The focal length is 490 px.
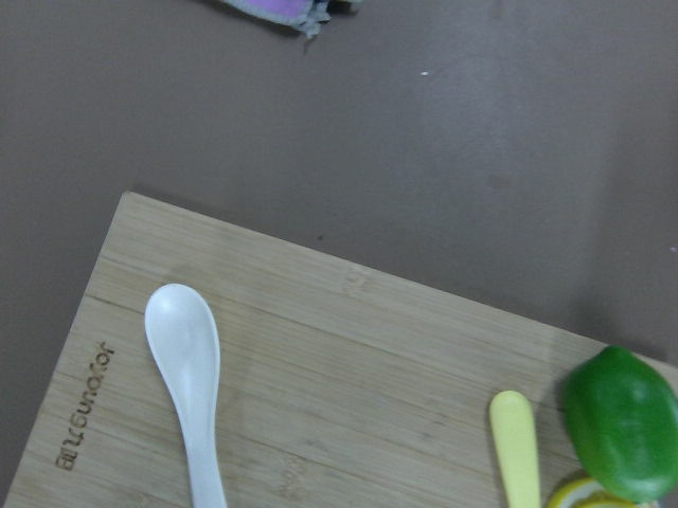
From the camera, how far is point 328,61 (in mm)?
308

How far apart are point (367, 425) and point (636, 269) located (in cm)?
18.2

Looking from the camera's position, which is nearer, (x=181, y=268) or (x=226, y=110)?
(x=181, y=268)

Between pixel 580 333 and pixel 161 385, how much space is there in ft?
0.784

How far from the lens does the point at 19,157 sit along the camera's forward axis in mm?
299

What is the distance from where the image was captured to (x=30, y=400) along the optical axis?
0.922 feet

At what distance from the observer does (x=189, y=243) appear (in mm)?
279

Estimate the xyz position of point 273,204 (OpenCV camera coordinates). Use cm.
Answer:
(-4.0, -2.9, 29.6)

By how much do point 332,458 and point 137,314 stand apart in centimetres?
13.4

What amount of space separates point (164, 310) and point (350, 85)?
0.174 metres

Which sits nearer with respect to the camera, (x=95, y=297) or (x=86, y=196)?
(x=95, y=297)

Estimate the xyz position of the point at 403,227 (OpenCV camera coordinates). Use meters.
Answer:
(0.038, -0.015, 0.293)

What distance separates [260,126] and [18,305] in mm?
178

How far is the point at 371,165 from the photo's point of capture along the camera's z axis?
0.298m

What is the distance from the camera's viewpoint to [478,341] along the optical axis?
270 millimetres

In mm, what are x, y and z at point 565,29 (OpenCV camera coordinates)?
(143, -142, 310)

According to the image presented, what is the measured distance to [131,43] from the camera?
1.010 ft

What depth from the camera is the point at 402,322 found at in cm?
27.2

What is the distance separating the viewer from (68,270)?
0.291 m

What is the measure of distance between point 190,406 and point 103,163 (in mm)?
156

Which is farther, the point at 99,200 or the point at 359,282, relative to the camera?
the point at 99,200
